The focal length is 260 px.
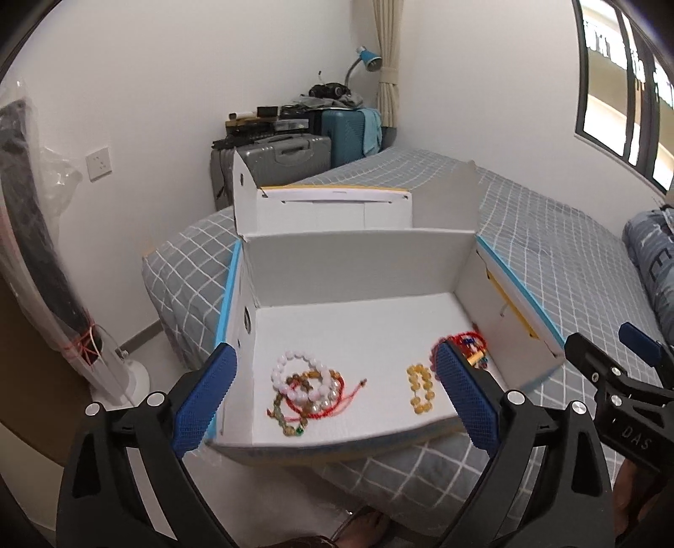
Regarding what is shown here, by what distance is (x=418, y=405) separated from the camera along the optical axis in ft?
0.85

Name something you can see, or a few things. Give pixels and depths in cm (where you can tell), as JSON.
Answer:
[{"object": "white cardboard box", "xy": [357, 270], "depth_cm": 35.2}, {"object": "small yellow bead bracelet", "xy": [420, 388]}, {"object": "wrapped fan", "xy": [46, 270]}]

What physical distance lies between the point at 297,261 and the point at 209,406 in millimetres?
255

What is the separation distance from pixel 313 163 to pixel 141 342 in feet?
3.47

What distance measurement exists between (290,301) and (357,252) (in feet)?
0.39

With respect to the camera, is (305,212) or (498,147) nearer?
(305,212)

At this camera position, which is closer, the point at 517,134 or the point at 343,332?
the point at 343,332

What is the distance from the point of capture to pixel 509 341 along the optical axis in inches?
10.98

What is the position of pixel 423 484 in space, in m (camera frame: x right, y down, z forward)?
(0.093, 0.221, 0.199)

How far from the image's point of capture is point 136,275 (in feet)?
2.56

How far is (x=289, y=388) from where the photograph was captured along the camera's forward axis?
25.7 cm

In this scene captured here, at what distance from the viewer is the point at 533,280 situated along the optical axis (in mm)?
482

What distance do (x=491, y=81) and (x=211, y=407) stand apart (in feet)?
4.85

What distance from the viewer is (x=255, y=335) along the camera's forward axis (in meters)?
0.33

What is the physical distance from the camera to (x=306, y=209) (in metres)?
0.52

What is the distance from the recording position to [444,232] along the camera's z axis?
1.099 feet

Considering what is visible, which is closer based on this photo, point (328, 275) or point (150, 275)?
point (328, 275)

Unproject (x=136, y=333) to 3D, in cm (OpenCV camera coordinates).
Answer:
(-85.1, 24.1, 84.8)
